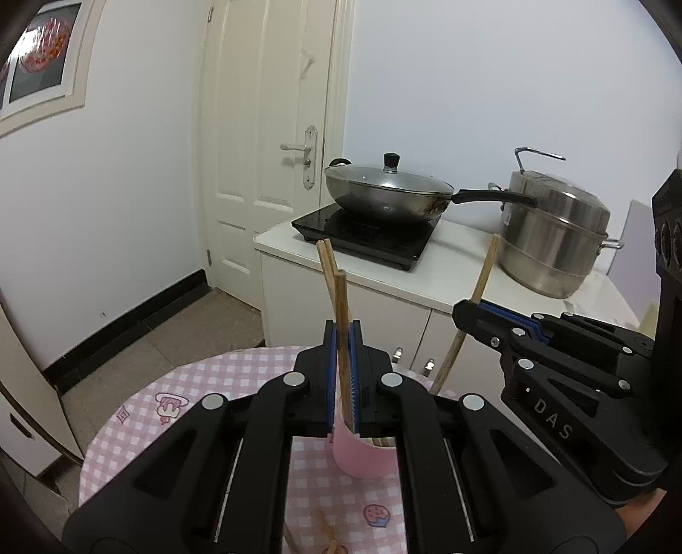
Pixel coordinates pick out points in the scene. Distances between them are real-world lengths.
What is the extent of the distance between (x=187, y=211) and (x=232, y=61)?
911mm

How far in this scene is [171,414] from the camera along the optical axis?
0.792ft

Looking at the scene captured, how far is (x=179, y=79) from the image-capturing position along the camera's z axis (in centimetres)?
97.0

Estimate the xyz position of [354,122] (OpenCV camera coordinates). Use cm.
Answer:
(3.6, -48.4, 81.9)

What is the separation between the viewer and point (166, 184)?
118.9 centimetres

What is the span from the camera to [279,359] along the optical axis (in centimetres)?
36.1

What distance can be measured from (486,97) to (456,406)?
0.852m

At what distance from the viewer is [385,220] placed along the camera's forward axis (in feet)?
1.808

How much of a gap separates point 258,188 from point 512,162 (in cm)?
102.6

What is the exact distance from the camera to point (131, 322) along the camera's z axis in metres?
1.155

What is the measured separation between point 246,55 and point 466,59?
933 mm

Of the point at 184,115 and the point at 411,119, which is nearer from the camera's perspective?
the point at 411,119

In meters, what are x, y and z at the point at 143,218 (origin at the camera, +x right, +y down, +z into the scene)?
(-1.091, -0.242, 1.124)

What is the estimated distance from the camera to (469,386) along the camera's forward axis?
17.34 inches

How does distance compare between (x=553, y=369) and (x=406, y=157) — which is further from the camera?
(x=406, y=157)

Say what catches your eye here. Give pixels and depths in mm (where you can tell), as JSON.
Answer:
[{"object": "upright chopstick", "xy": [340, 315], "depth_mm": 126}, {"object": "checkered tabletop", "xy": [192, 396]}]

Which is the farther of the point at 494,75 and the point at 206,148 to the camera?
the point at 206,148

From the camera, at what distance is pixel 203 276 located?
162.1 cm
